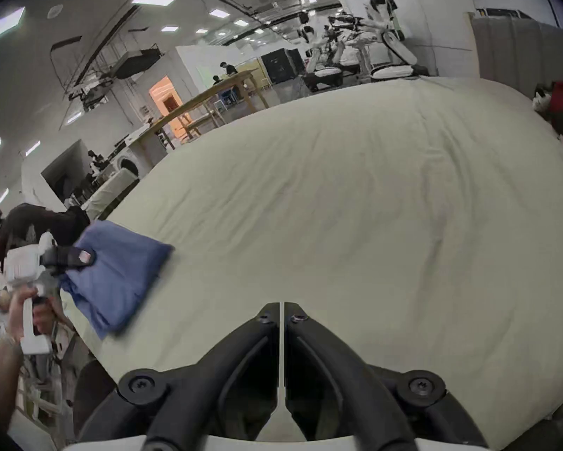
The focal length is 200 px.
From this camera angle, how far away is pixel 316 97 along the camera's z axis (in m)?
0.788

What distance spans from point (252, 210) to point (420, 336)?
272 mm

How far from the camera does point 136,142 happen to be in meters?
1.941

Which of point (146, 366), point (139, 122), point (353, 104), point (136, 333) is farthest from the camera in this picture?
point (139, 122)

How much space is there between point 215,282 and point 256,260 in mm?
59

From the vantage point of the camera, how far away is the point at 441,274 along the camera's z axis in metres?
0.140

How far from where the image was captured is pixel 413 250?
16.8 cm

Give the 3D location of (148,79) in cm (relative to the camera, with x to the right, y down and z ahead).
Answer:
(-490.9, -529.5, 490.6)

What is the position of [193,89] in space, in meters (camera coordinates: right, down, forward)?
(-2.996, -4.595, 5.308)

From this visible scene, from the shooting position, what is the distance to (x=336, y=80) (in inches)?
110.69

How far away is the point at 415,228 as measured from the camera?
182 mm

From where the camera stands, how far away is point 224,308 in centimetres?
20.0

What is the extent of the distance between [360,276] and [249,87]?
7748mm

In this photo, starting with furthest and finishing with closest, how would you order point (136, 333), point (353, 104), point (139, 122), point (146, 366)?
point (139, 122), point (353, 104), point (136, 333), point (146, 366)

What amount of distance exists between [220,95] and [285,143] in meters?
6.458

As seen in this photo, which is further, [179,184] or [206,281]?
[179,184]

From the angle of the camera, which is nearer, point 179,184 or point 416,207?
point 416,207

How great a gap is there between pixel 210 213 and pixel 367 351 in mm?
324

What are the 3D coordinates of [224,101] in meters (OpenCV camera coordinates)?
(-1.821, -3.925, 5.347)

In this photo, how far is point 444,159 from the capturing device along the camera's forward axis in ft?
0.756

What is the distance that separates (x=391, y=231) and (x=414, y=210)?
1.70 inches

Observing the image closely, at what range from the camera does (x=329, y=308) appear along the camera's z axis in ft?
0.540

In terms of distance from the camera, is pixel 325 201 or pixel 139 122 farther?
pixel 139 122
